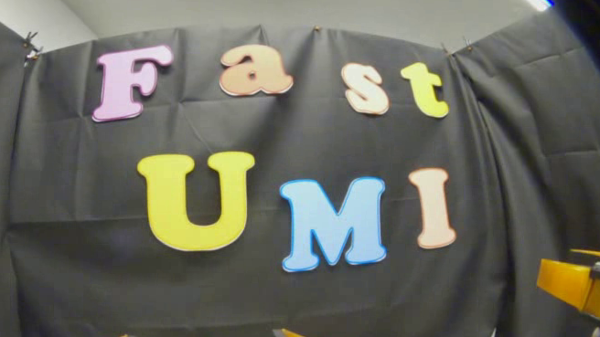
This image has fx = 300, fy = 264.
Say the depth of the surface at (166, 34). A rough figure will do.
About 104 cm.
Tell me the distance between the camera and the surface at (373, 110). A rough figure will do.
About 110 cm.
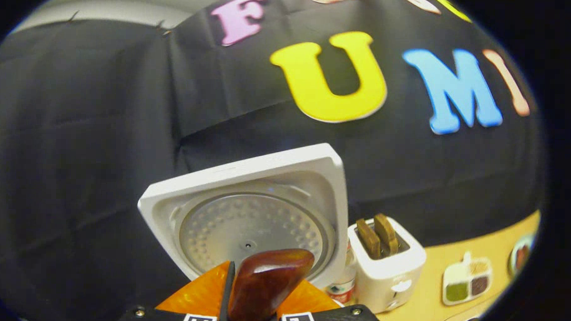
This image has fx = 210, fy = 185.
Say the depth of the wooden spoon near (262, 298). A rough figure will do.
About 6 cm.
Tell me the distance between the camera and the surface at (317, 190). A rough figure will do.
About 20 cm.
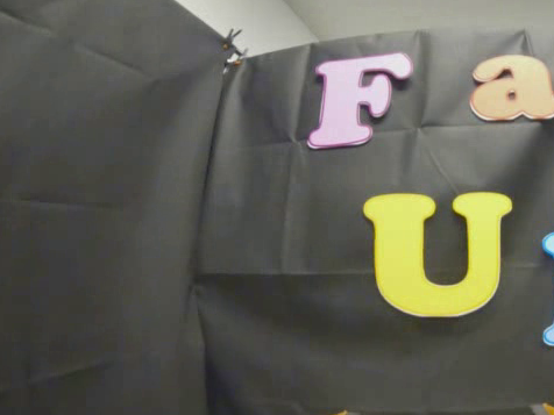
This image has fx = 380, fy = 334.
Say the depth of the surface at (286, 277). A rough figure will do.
About 101 cm.
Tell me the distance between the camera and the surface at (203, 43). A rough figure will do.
About 131 cm.
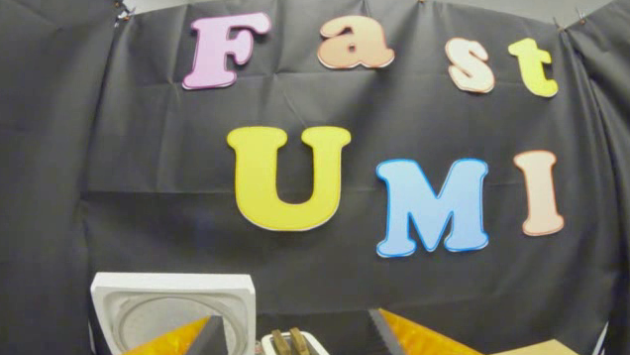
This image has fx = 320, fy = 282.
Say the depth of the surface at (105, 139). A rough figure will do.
About 95 cm.
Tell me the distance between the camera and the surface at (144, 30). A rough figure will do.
About 108 cm.
